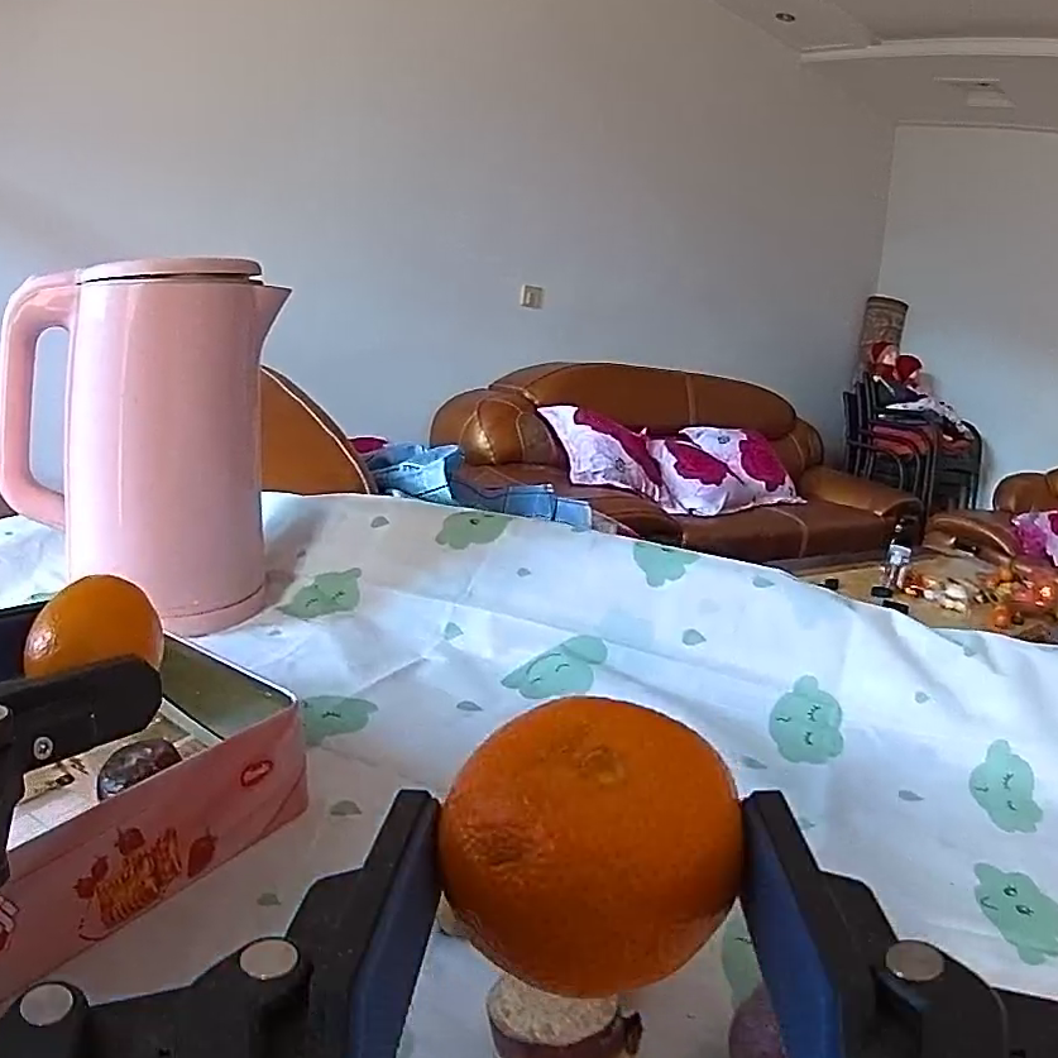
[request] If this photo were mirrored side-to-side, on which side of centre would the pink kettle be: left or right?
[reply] right
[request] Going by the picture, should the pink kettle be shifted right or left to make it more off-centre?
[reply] left
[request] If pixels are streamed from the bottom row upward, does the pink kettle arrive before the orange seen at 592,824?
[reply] no
